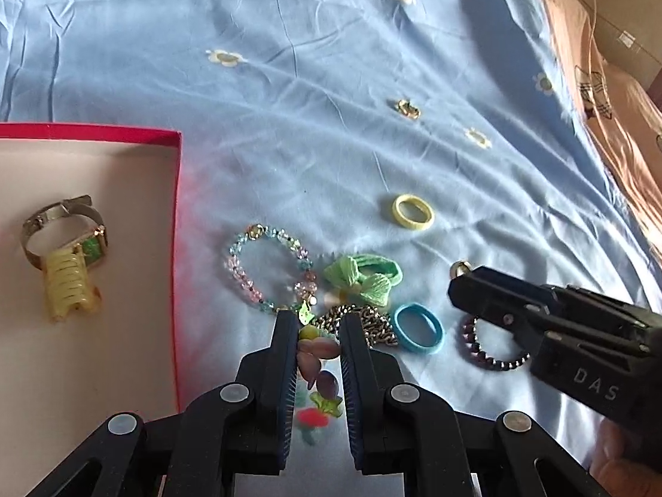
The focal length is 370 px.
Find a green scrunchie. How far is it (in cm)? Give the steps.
Pixel: (372, 285)
Opposite edges: (337, 259), (391, 288)
Apparent span = sqrt((391 - 337)**2 + (288 - 259)**2) = 61 px
Actual span ~ 4.0 cm
Depth = focal length * actual span / apparent span = 370 * 4.0 / 61 = 24.3 cm
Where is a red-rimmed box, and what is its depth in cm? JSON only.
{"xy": [66, 382], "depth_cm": 14.8}
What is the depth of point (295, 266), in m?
0.244
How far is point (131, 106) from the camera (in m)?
0.281
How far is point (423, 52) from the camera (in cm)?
53.1
